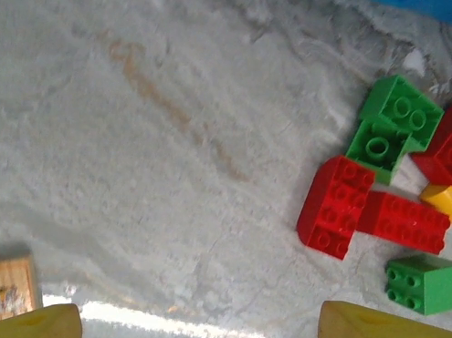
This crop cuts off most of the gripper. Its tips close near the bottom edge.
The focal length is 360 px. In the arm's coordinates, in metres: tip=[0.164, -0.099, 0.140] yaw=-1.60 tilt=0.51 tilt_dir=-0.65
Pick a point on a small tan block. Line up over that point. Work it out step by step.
Small tan block: at (4, 290)
Going straight down, the gripper lands at: (131, 239)
Offset right in the picture ≈ -0.068 m
Offset up in the picture ≈ -0.022 m
Picture right, in the arm's axes = (cos(yaw), sin(yaw)) = (cos(-1.60), sin(-1.60)) = (-0.029, -1.000)
Picture up, in the arm's axes = (-sin(yaw), cos(yaw)) = (1.000, -0.029)
Move = offset right × picture right + offset up × picture up = -0.068 × (-0.029, -1.000) + (-0.022) × (1.000, -0.029) = (-0.020, 0.069) m
Goal = tip + move = (0.164, -0.099) + (-0.020, 0.069) = (0.144, -0.030) m
Distance to move = √((-0.020)² + 0.069²) = 0.072 m
Already lined up (within 0.02 m)? 0.072 ≥ 0.02, so no
